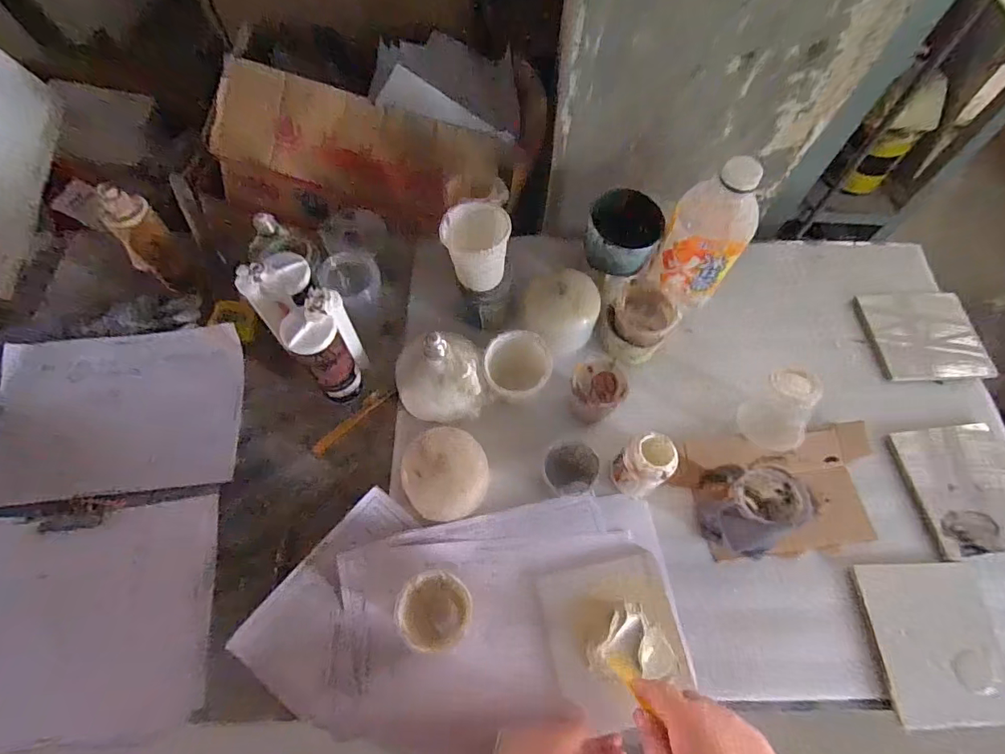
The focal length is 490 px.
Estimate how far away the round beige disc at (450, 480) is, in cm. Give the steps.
Edges: (443, 426), (443, 523)
Physical span ≈ 10.9 cm
Span in pixels = 523 − 426 = 97 px
Distance = focal length × physical span ÷ span in pixels = 490 × 10.9 ÷ 97 = 55.1 cm
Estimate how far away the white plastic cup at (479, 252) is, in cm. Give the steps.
Edges: (475, 199), (475, 292)
Physical span ≈ 11.0 cm
Span in pixels = 292 − 199 = 93 px
Distance = focal length × physical span ÷ span in pixels = 490 × 11.0 ÷ 93 = 58.0 cm
